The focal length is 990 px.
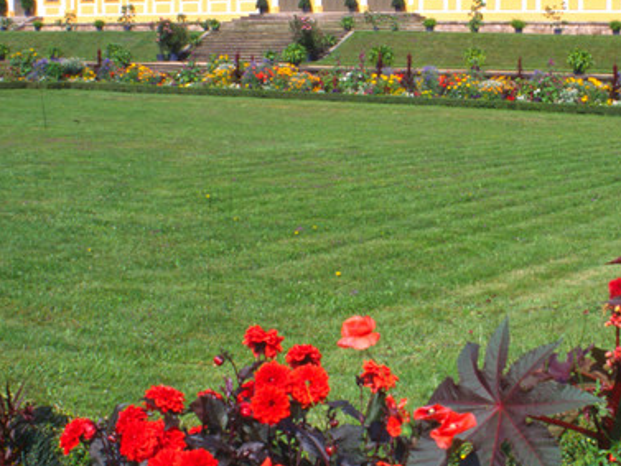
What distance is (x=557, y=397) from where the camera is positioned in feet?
6.64

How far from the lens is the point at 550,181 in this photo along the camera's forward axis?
961cm

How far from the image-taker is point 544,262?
636 centimetres

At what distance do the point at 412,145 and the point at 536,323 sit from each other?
7.72 metres

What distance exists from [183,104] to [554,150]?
386 inches

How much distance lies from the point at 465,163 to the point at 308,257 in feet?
15.8

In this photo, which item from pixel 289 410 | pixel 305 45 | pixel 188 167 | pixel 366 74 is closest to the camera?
pixel 289 410

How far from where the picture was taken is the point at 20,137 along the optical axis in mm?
12997

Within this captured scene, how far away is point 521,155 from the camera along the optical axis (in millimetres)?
11625

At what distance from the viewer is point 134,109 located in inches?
729

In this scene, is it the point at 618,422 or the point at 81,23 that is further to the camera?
the point at 81,23

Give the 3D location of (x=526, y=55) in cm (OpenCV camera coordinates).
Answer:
(631, -521, 2836)

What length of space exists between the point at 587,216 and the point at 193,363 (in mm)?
4381

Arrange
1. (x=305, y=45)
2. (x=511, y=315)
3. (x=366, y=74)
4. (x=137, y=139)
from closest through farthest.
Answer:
(x=511, y=315)
(x=137, y=139)
(x=366, y=74)
(x=305, y=45)

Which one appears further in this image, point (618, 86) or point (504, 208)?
point (618, 86)

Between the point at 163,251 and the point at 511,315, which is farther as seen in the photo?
the point at 163,251

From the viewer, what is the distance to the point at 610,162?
11150 millimetres

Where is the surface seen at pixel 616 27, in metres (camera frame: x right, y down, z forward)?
(10.20, -6.85, 31.87)

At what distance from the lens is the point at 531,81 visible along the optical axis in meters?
21.2

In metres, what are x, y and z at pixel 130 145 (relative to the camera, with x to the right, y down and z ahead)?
(-2.13, -1.06, 12.14)

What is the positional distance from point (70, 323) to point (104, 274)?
932mm

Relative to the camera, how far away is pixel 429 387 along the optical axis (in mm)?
4069

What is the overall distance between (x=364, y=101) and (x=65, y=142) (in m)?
10.3
